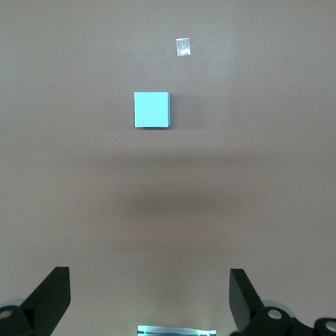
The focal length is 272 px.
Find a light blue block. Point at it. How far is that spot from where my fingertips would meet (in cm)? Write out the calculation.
Where the fingertips would meet: pixel (151, 273), depth ≈ 16.4 cm
Light blue block: pixel (153, 111), depth ≈ 47.9 cm
Forward = object depth − fingertip depth = 47.9 − 16.4 = 31.5 cm
Right of the fingertips ≈ -1.6 cm
Down from the fingertips ≈ -16.8 cm
Straight-line distance = √(forward² + right² + down²) = √(31.5² + (-1.6)² + (-16.8)²) = 35.7 cm
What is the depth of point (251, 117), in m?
0.526
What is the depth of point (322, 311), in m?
0.629
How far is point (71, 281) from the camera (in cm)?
65.1
